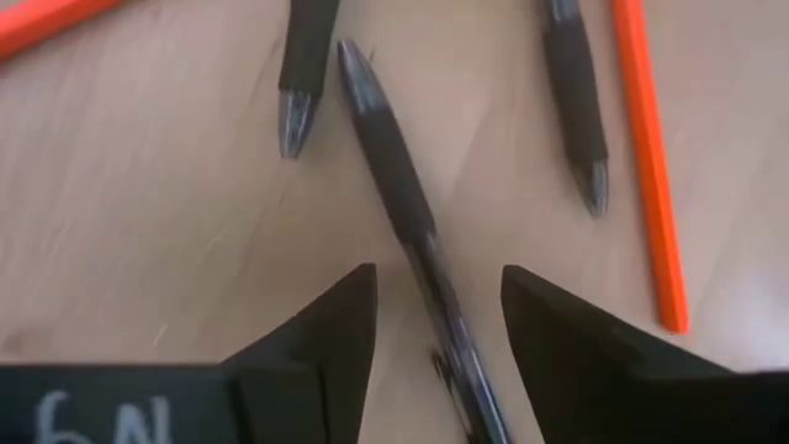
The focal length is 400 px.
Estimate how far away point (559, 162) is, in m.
0.12
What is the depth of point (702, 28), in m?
0.12
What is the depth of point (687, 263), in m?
0.13
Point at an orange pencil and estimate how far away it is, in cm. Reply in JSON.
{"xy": [678, 308], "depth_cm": 12.3}
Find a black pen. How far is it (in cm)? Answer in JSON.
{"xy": [568, 53], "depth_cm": 10.7}
